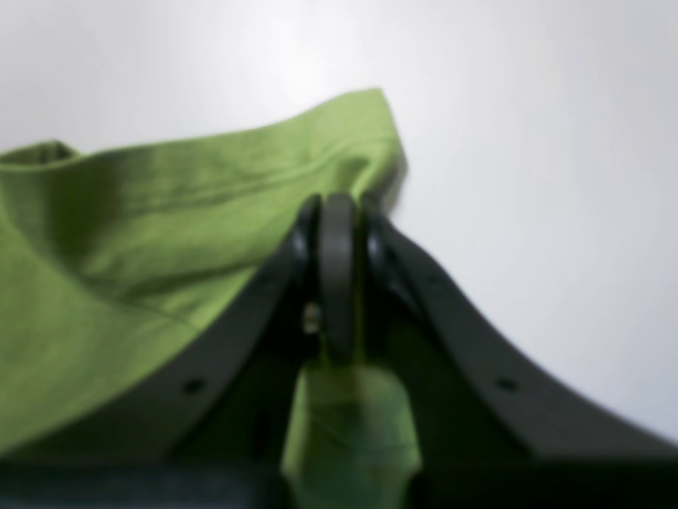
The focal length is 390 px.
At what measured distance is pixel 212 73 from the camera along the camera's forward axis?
12.4 centimetres

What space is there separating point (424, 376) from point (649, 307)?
78 mm

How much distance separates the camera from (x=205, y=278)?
4.84 inches

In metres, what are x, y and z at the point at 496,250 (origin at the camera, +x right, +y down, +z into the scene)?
(0.047, -0.001, 0.112)

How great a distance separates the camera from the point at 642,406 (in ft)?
0.36

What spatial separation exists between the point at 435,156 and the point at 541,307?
0.178 feet

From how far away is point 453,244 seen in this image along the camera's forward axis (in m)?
0.11

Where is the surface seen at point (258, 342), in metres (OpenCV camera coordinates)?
(-0.014, 0.016, 0.069)

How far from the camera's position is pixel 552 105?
0.353 ft

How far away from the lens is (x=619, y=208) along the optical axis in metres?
0.11

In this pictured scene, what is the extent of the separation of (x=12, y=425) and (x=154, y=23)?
141 millimetres

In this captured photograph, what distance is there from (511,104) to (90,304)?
14.5 cm

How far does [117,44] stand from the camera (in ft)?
0.42

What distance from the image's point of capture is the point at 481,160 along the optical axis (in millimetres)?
112

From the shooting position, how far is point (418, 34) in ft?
0.38

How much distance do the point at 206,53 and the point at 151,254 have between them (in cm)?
6.6

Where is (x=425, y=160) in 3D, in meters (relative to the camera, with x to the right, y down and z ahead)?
(0.026, -0.028, 0.115)

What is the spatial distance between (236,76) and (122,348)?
95 millimetres
